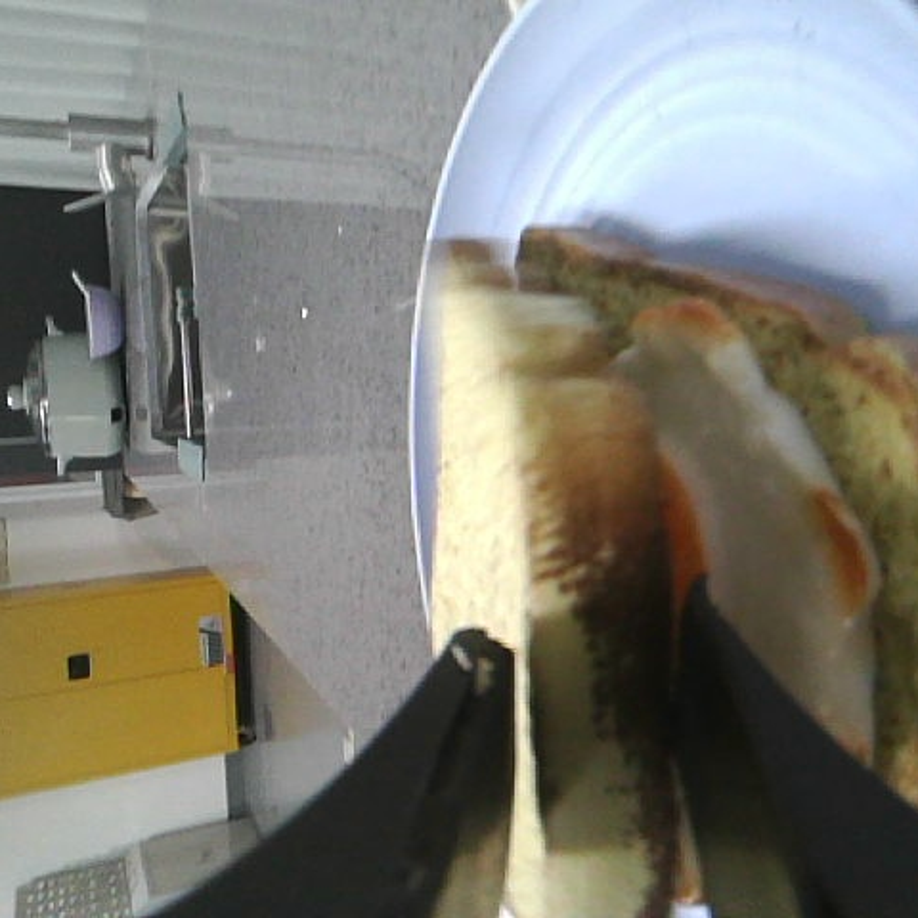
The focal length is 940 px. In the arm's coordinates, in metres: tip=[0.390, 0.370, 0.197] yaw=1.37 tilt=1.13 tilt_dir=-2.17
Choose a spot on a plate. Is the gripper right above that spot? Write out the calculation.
Plate: pixel (821, 142)
Where the gripper would land: (798, 663)
Gap right in the picture ≈ -0.030 m (measured parallel to the ground, though from here the point appears right of the landing spot)
Gap up in the picture ≈ 0.085 m
Picture right, in the arm's axes = (cos(yaw), sin(yaw)) = (cos(1.37), sin(1.37)) = (0.199, 0.980)
Picture up, in the arm's axes = (-sin(yaw), cos(yaw)) = (-0.980, 0.199)
Move = gap right × picture right + gap up × picture up = -0.030 × (0.199, 0.980) + 0.085 × (-0.980, 0.199) = (-0.089, -0.012) m
New position = tip + move = (0.390, 0.370) + (-0.089, -0.012) = (0.301, 0.358) m
Distance to move = √((-0.089)² + (-0.012)²) = 0.090 m
Lined up (within 0.02 m)? 0.090 ≥ 0.02, so no
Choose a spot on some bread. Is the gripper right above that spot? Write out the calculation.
Bread: pixel (890, 406)
Where the gripper would land: (798, 663)
Gap right in the picture ≈ 0.007 m
Gap up in the picture ≈ 0.035 m
Picture right, in the arm's axes = (cos(yaw), sin(yaw)) = (cos(1.37), sin(1.37)) = (0.199, 0.980)
Picture up, in the arm's axes = (-sin(yaw), cos(yaw)) = (-0.980, 0.199)
Move = gap right × picture right + gap up × picture up = 0.007 × (0.199, 0.980) + 0.035 × (-0.980, 0.199) = (-0.033, 0.014) m
New position = tip + move = (0.390, 0.370) + (-0.033, 0.014) = (0.357, 0.384) m
Distance to move = √((-0.033)² + 0.014²) = 0.036 m
Lined up (within 0.02 m)? 0.036 ≥ 0.02, so no
